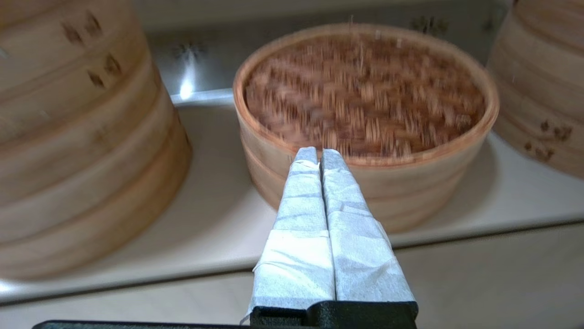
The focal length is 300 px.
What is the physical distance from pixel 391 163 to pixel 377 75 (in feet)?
0.41

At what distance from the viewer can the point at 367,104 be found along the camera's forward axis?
29.2 cm

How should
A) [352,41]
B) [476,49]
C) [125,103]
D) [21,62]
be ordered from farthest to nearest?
[476,49] → [352,41] → [125,103] → [21,62]

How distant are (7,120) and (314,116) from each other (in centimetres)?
23.4

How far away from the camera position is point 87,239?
11.48 inches

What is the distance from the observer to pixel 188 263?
0.31 m

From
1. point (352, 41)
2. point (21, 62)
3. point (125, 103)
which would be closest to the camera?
point (21, 62)

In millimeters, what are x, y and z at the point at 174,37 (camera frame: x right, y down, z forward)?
(-273, -303, 678)

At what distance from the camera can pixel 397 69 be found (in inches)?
12.88

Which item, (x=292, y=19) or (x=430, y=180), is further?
(x=292, y=19)

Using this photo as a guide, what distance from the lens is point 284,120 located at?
29.1 cm

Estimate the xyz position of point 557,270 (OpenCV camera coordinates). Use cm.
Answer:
(37.5, 14.5, 41.5)

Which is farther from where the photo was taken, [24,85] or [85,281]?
[85,281]

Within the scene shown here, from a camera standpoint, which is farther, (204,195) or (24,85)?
(204,195)

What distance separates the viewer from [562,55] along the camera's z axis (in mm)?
298

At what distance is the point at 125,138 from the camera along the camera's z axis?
0.28m

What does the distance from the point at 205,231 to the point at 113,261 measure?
0.10 metres

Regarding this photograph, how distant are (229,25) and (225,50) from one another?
0.379 feet

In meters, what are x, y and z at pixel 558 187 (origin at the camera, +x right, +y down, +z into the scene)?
(0.309, 0.022, 0.341)

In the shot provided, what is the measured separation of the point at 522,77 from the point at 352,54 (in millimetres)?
201

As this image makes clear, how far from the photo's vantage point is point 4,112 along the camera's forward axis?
19.9 centimetres

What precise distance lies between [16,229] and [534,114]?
0.54 m

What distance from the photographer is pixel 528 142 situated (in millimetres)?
361
